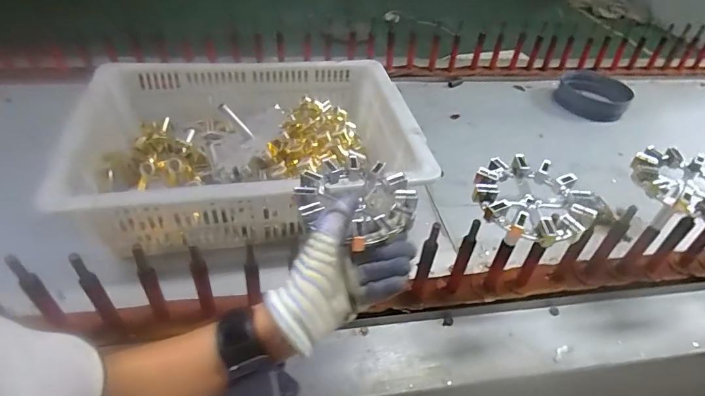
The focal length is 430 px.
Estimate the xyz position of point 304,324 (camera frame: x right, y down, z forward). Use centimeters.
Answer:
(-4.1, 10.7, 36.5)

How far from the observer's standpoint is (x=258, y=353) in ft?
1.172

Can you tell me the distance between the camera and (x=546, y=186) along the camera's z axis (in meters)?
0.506

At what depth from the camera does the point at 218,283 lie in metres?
0.586

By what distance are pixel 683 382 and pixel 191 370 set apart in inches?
28.02

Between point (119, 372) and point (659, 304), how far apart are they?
2.192 ft

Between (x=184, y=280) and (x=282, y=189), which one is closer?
(x=282, y=189)

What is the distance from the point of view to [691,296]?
62.0 centimetres

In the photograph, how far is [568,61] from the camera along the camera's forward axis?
3.722ft

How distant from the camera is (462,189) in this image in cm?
76.7

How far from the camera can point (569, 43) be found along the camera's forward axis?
1083 millimetres

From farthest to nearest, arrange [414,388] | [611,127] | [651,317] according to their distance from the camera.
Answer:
[611,127]
[651,317]
[414,388]

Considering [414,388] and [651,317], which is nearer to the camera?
[414,388]

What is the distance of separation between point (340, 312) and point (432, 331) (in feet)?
0.715

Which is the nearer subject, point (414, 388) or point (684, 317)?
point (414, 388)

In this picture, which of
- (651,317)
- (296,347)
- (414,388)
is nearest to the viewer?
(296,347)

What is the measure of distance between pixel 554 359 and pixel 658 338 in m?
0.153

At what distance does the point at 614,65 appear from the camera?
115.8 cm

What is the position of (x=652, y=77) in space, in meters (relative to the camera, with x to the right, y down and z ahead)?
(0.808, -0.325, 1.168)

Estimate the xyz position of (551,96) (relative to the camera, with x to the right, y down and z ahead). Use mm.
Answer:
(497, -254, 1082)

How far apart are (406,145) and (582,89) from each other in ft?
2.026

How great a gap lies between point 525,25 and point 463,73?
180mm

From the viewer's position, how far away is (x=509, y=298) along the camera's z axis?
1.901 ft
